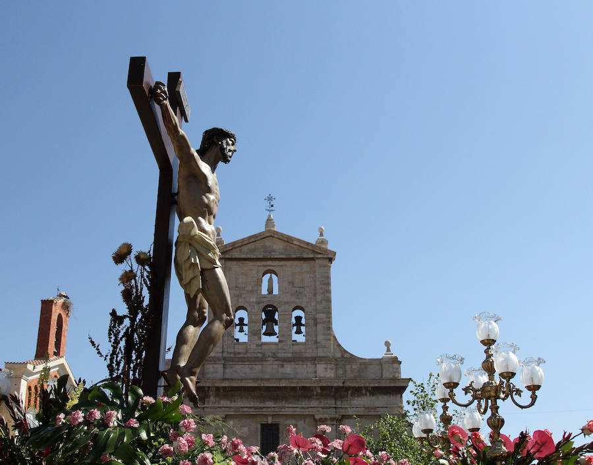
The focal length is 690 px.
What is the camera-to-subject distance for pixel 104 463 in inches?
123

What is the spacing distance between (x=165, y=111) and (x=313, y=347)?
2214 centimetres

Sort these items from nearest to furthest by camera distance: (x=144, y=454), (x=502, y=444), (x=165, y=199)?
(x=144, y=454)
(x=502, y=444)
(x=165, y=199)

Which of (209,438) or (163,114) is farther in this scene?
(163,114)

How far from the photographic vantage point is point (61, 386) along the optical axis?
382 centimetres

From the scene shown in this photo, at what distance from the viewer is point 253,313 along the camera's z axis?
26.8 metres

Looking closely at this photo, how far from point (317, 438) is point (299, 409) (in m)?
21.7

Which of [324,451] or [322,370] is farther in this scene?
[322,370]

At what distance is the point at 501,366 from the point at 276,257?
19567 mm

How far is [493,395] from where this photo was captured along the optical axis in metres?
8.18

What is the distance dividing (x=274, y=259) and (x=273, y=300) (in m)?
1.80

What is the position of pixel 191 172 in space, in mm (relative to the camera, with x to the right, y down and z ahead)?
(-804, -461, 5254)

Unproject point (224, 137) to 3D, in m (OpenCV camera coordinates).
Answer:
(-0.58, -0.77, 5.57)

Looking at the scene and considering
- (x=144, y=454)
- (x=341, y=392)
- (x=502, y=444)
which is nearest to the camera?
(x=144, y=454)

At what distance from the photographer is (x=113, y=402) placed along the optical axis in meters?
3.64

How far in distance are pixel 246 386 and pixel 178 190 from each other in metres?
20.4

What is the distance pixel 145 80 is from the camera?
4.80 m

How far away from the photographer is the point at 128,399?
3674 millimetres

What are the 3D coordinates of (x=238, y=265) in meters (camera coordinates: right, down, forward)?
(-2.31, 1.31, 27.53)

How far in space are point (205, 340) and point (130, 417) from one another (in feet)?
4.02

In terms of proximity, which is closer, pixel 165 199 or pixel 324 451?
pixel 324 451

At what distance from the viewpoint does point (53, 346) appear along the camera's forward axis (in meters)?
20.8

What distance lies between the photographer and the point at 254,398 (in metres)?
24.9
